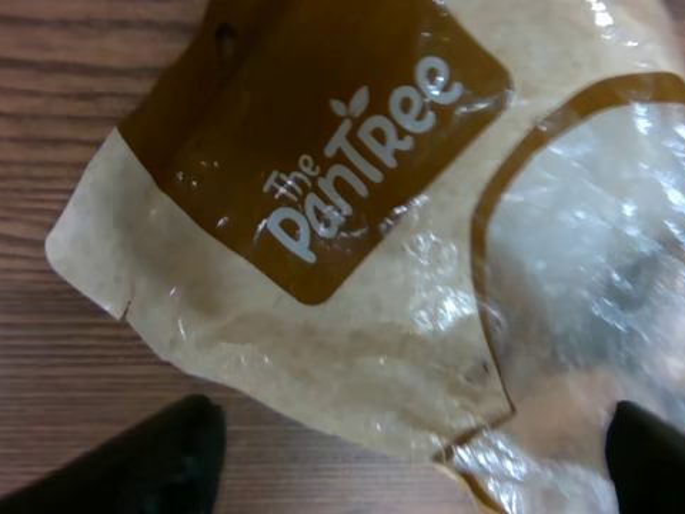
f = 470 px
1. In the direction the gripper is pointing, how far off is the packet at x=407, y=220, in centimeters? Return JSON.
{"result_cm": 3.2}
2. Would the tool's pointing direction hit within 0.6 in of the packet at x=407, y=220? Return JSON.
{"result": false}
